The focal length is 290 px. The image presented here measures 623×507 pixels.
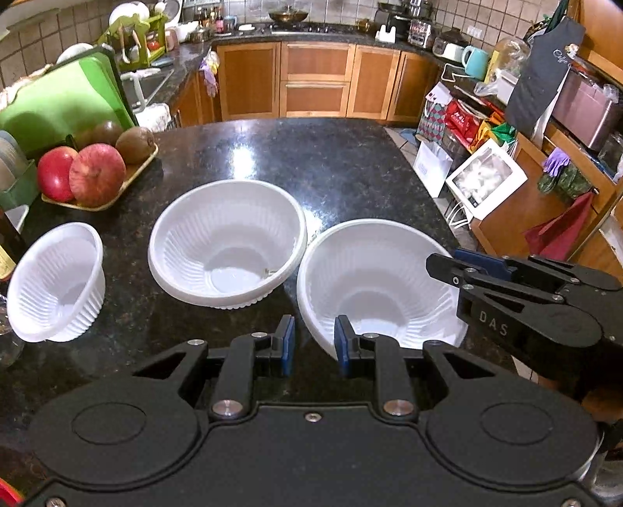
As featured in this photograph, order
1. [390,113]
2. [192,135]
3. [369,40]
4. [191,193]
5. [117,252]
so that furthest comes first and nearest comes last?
[390,113] > [369,40] > [192,135] > [117,252] > [191,193]

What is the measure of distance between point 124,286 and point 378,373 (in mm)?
278

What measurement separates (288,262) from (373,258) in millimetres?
82

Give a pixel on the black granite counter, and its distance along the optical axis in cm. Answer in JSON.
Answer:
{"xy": [331, 156], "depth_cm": 41.2}

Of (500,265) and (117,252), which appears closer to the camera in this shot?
(500,265)

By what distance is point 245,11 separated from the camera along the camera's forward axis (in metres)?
1.962

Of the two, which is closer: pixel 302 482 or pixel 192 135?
pixel 302 482

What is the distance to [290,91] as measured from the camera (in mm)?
2236

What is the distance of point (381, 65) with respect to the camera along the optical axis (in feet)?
6.921

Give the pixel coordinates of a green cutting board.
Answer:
[66,101]

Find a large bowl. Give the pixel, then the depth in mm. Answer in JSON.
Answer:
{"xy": [378, 285], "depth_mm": 256}

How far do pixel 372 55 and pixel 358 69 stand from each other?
0.181 metres

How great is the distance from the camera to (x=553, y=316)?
0.346 ft

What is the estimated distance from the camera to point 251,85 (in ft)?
6.939

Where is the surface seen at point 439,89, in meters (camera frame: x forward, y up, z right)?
(1.961, 1.358, 1.036)

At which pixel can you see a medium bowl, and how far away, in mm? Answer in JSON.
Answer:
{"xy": [228, 242], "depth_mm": 284}

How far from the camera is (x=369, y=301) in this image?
25.2cm

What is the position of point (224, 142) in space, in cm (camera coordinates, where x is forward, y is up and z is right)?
(42.2, 17.7, -14.2)

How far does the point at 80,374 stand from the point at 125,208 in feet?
0.719

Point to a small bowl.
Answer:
(58, 281)

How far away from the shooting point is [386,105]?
247.0 centimetres

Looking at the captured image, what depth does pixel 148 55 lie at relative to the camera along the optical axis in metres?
1.218
